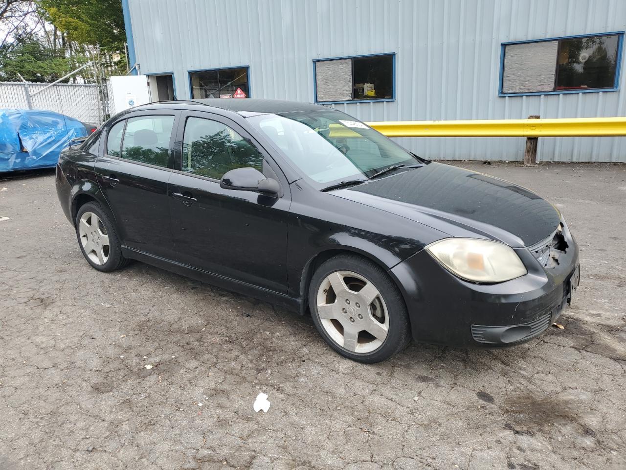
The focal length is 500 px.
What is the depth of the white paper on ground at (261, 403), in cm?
282.0
